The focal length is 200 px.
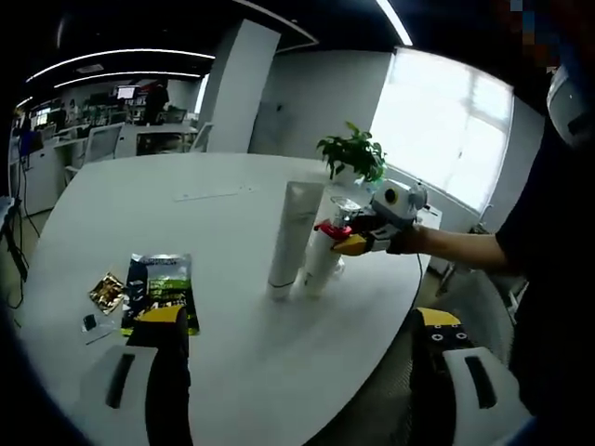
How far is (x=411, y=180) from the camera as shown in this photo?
2108 mm

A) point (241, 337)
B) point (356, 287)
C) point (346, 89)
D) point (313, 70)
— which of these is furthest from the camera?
point (313, 70)

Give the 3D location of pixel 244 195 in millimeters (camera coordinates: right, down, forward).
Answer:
(-179, -87, 602)

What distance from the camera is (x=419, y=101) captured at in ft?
5.952

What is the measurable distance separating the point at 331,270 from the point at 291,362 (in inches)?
5.98

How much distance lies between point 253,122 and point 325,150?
7.660ft

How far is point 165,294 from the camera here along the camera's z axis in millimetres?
224

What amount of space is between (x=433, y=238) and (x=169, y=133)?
8.443ft

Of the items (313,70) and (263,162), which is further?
(313,70)

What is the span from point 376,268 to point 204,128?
1.860 meters

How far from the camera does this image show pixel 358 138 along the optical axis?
996 millimetres

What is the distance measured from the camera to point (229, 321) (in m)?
0.232

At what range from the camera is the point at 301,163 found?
1342mm

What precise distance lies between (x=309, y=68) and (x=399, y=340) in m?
3.863

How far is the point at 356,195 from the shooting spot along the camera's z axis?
953 millimetres

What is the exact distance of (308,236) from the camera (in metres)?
0.255

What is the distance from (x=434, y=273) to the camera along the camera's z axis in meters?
2.065

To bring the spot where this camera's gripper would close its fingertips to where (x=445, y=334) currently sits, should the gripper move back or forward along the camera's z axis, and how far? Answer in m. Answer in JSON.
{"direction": "back", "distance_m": 0.060}

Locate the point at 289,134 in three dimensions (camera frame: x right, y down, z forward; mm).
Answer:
(-214, -1574, 3241)

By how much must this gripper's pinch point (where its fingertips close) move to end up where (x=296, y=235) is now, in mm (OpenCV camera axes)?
(-4, -35, 115)

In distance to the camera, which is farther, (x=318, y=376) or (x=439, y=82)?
(x=439, y=82)

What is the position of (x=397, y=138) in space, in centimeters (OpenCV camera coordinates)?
(123.2, -108.3, 215.5)

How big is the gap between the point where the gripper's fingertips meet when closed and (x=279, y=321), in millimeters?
162

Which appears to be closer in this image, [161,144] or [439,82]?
[439,82]

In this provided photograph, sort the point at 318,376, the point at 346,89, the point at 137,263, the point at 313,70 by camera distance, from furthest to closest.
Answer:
1. the point at 313,70
2. the point at 346,89
3. the point at 137,263
4. the point at 318,376

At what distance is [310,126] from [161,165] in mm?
2746

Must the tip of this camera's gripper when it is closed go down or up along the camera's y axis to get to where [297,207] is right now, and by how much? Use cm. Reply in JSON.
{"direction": "up", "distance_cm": 6.8}
